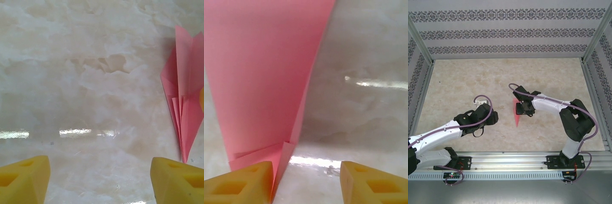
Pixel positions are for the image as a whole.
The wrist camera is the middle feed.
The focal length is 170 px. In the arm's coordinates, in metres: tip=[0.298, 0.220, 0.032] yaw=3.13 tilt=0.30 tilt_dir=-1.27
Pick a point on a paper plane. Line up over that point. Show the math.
Paper plane: pixel (260, 73)
Going straight down, the gripper lands at: (310, 150)
Offset right in the image ≈ -0.032 m
Offset up in the image ≈ 0.052 m
Image right, in the arm's axes = (cos(yaw), sin(yaw)) = (cos(3.13), sin(3.13)) = (-1.000, 0.012)
Image up, in the arm's axes = (-sin(yaw), cos(yaw)) = (-0.012, -1.000)
Move = offset right × image right + offset up × image up = -0.032 × (-1.000, 0.012) + 0.052 × (-0.012, -1.000) = (0.031, -0.052) m
Target = tip + move = (0.298, 0.220) + (0.031, -0.052) = (0.329, 0.168) m
Length of the move = √(0.031² + (-0.052)²) = 0.061 m
Already lined up (within 0.02 m)? 0.061 ≥ 0.02, so no
